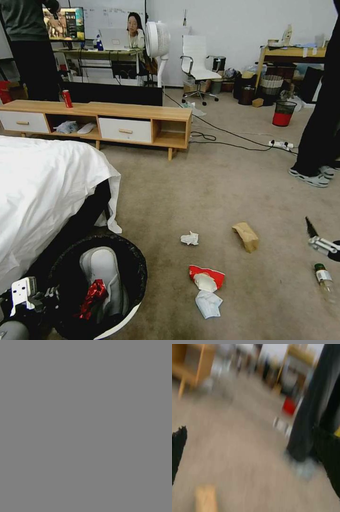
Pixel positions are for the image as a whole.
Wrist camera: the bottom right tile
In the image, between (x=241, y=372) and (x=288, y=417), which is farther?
(x=241, y=372)

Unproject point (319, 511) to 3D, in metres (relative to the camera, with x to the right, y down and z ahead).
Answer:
(0.429, 0.428, 1.090)

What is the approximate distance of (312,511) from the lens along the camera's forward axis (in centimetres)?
105.6

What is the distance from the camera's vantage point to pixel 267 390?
125.84 inches

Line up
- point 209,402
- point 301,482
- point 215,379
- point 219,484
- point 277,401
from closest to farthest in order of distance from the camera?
point 219,484, point 301,482, point 209,402, point 215,379, point 277,401

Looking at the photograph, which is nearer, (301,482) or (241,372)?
(301,482)

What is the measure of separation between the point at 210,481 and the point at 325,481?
1.10m

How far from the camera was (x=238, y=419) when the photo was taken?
1.58 meters

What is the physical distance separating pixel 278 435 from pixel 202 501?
1282mm

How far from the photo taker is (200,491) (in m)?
0.64

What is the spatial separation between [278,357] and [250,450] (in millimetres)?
2977

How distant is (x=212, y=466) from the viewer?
892 millimetres

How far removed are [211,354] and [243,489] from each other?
3.073 feet

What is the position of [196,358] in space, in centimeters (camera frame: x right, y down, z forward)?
(-55.4, -48.6, 138.4)

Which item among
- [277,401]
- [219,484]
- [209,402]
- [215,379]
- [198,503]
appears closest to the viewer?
[198,503]

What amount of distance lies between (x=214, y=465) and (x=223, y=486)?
0.13 meters

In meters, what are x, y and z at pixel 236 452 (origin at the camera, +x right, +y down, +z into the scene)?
(-0.147, 0.136, 1.115)

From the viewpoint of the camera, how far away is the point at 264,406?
94.07 inches

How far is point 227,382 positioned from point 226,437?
1.38 m

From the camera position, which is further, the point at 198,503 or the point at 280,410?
the point at 280,410

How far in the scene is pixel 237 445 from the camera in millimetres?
1195

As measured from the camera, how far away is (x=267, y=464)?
1218 millimetres

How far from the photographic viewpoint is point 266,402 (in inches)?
103.40
